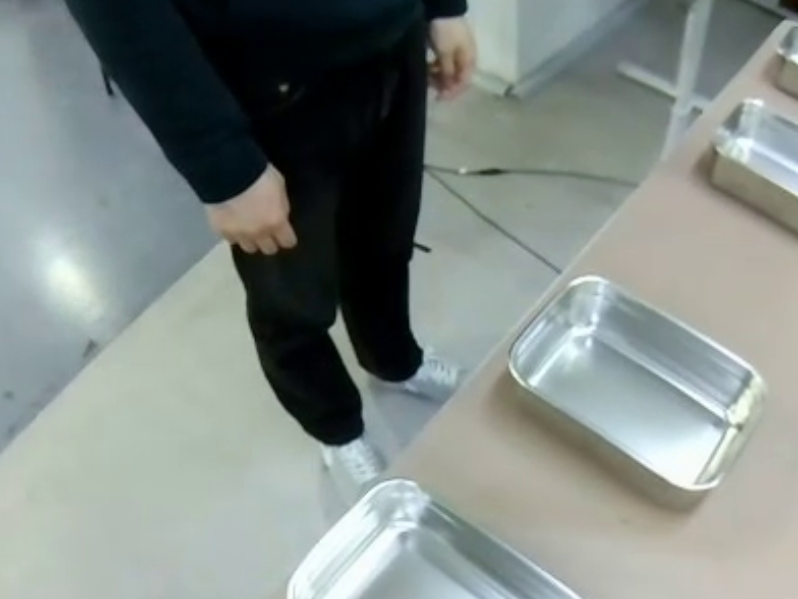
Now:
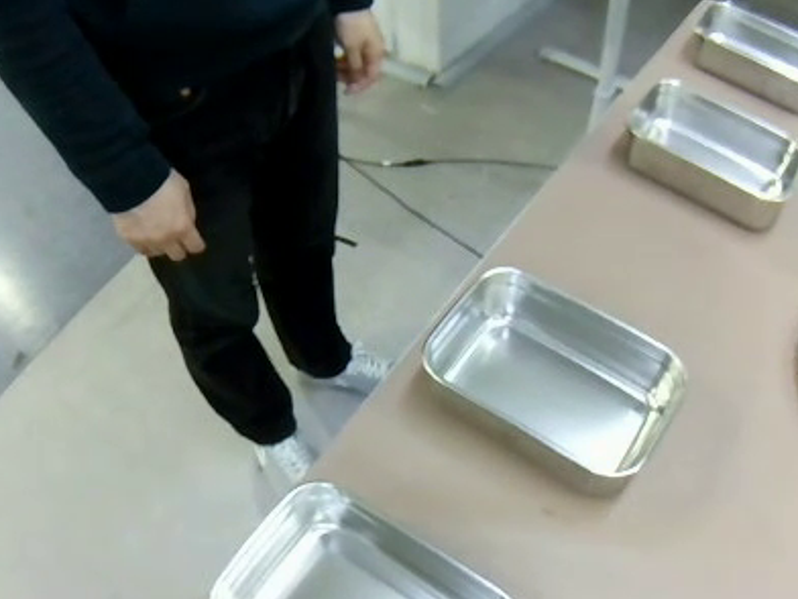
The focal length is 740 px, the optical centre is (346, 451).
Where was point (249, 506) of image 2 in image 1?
[313, 504]
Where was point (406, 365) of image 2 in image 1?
[489, 368]
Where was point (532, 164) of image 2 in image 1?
[607, 178]
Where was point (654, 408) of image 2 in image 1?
[733, 424]
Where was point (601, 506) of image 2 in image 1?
[678, 518]
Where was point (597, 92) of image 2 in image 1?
[674, 110]
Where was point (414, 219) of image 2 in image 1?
[488, 227]
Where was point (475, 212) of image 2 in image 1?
[549, 224]
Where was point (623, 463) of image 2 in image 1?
[701, 477]
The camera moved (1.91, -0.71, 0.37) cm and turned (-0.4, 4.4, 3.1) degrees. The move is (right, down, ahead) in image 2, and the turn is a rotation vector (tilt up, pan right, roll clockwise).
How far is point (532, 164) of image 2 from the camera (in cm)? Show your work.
Same point in image 1: (607, 178)
Lens distortion: too large to triangulate
Estimated depth ≈ 192.8 cm
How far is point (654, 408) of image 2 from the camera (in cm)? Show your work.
Same point in image 1: (733, 424)
Lens distortion: too large to triangulate
Estimated depth ≈ 56.2 cm
